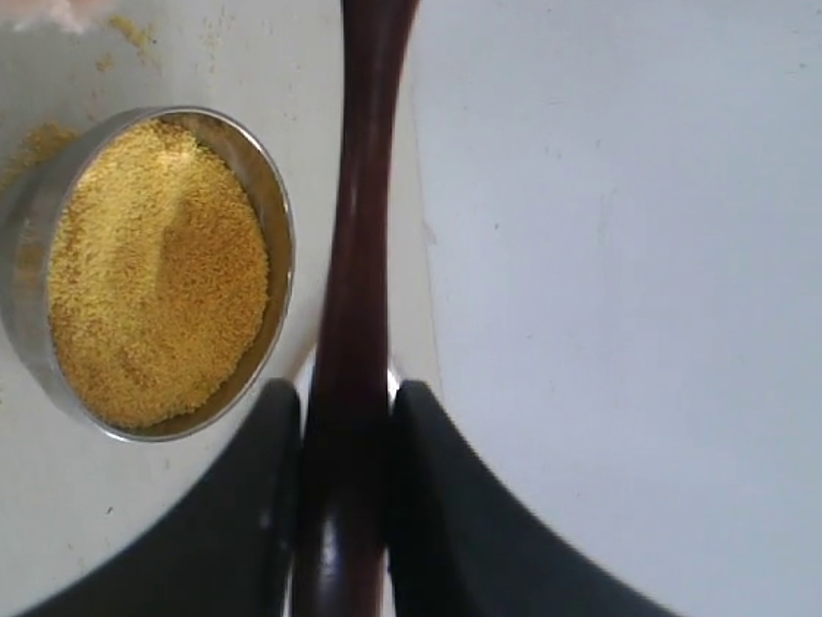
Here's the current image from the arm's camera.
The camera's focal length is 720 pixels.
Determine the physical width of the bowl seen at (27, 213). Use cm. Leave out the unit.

14

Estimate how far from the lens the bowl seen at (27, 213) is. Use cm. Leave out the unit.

27

